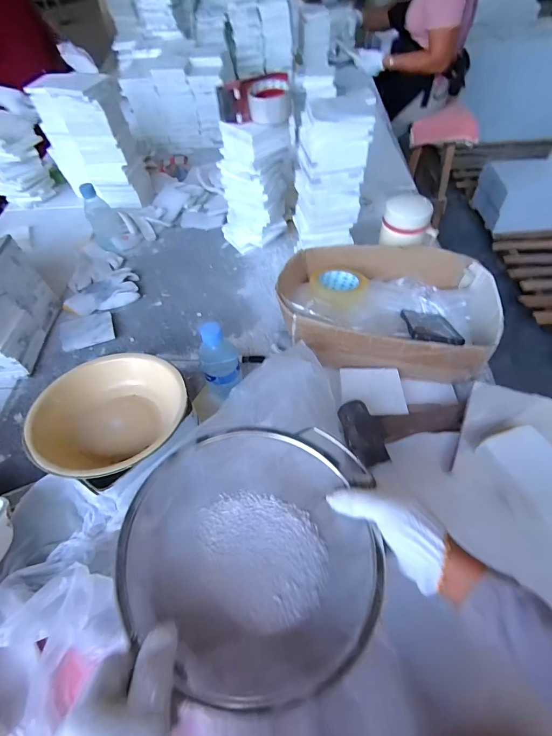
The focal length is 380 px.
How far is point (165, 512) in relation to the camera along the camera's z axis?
503mm

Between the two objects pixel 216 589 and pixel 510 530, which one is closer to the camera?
pixel 216 589

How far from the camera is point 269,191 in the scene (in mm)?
806

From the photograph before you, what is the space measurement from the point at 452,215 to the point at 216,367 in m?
2.129

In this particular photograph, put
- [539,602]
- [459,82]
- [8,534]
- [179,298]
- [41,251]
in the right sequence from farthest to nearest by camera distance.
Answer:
[459,82] > [41,251] > [179,298] > [8,534] > [539,602]

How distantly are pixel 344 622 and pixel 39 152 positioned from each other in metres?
1.244

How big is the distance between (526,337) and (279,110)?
1.479 meters

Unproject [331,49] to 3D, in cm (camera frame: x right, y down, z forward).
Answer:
(23.1, -131.9, 155.7)

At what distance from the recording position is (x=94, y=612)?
0.368m

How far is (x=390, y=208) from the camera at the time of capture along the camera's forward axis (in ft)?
2.397

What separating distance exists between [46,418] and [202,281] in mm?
494

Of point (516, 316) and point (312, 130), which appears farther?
point (516, 316)

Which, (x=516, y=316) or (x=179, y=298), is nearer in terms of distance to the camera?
(x=179, y=298)

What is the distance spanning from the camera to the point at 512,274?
187.1 centimetres

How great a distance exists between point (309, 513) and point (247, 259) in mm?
631

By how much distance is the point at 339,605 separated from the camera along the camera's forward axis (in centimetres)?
37.5

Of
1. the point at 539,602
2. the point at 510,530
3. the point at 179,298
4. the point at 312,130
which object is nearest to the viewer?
the point at 539,602

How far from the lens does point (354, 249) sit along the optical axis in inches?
29.00

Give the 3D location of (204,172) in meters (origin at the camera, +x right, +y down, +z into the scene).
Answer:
(-0.203, -0.553, 1.062)

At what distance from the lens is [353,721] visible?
0.375 metres

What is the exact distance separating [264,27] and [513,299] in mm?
1485

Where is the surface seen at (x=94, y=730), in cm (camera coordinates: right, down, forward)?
(-11.2, 22.4, 23.2)

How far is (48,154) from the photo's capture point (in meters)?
1.012
